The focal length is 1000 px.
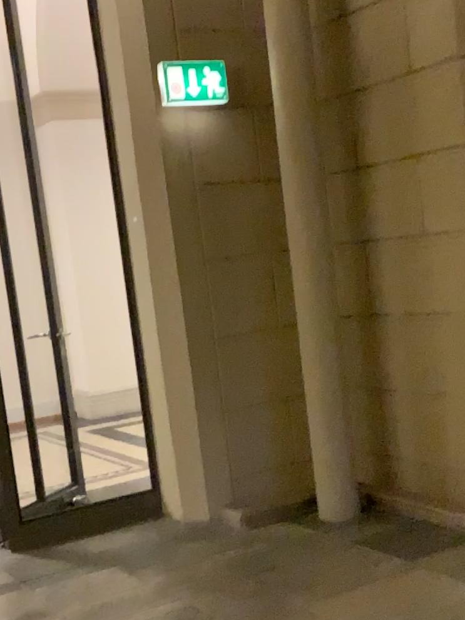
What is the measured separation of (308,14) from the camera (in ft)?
16.1

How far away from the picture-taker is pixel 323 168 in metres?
4.92

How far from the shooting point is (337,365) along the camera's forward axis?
499cm

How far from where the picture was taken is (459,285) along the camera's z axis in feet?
15.9

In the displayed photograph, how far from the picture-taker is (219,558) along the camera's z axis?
4600 millimetres

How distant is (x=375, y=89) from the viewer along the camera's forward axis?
4.95m

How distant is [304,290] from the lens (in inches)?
194

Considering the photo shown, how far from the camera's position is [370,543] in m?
4.64

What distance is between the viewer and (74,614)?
13.2 ft
